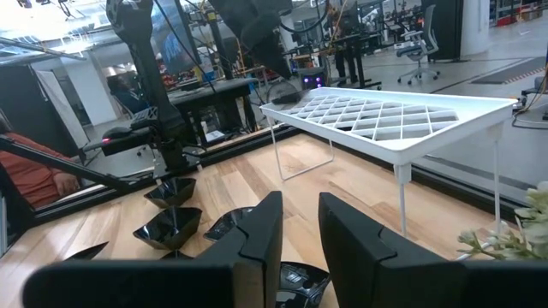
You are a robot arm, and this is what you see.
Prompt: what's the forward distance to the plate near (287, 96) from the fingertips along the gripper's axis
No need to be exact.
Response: 0.41 metres

